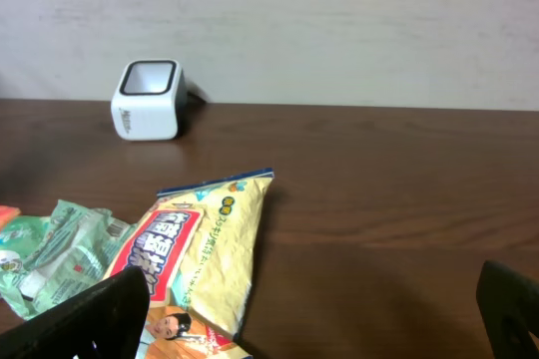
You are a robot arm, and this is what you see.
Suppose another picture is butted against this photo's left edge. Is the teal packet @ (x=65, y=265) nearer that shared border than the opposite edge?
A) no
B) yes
B)
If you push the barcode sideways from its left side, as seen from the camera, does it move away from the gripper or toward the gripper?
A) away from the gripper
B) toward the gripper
B)
